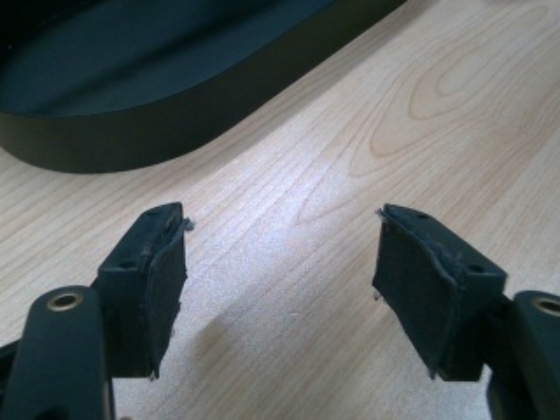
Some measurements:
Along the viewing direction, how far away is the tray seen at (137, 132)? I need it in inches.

about 5.4 inches

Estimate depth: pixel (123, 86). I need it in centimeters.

about 18.0 centimeters

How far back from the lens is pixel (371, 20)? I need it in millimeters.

about 208 millimeters

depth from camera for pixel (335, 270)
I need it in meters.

about 0.127 meters

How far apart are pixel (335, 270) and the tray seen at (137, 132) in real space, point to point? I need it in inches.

about 3.4 inches

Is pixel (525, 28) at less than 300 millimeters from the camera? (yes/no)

yes

